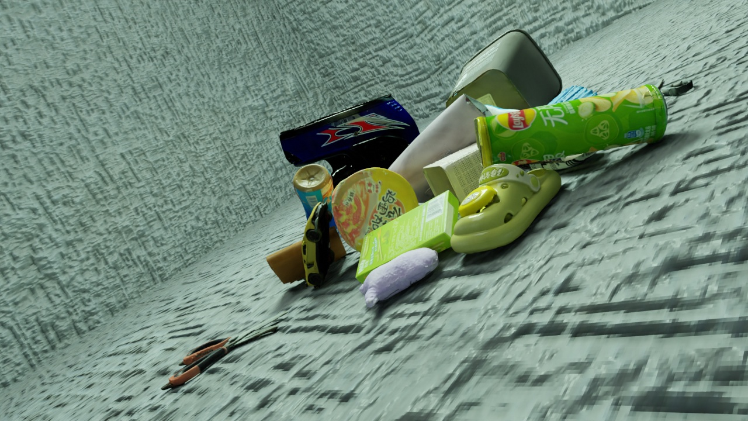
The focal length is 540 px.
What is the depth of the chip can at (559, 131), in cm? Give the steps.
Edge pixels: (476, 144), (667, 108)
Physical size across the line of sight ≈ 24.1 cm
Size in the image = sqrt((667 - 476)^2 + (144 - 108)^2) = 194 px
Distance = focal length * physical size / size in the image = 540 * 24.1 / 194 = 67.1 cm
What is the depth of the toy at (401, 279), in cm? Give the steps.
Edge pixels: (360, 292), (436, 252)
Physical size across the line of sight ≈ 10.5 cm
Size in the image = sqrt((436 - 360)^2 + (292 - 252)^2) = 86 px
Distance = focal length * physical size / size in the image = 540 * 10.5 / 86 = 65.9 cm
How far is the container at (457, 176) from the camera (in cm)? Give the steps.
Edge pixels: (426, 179), (481, 153)
Physical size across the line of sight ≈ 9.4 cm
Size in the image = sqrt((481 - 426)^2 + (179 - 153)^2) = 61 px
Distance = focal length * physical size / size in the image = 540 * 9.4 / 61 = 83.2 cm
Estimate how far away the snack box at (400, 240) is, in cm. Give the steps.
Edge pixels: (357, 268), (457, 215)
Physical size across the line of sight ≈ 15.5 cm
Size in the image = sqrt((457 - 357)^2 + (268 - 215)^2) = 113 px
Distance = focal length * physical size / size in the image = 540 * 15.5 / 113 = 74.1 cm
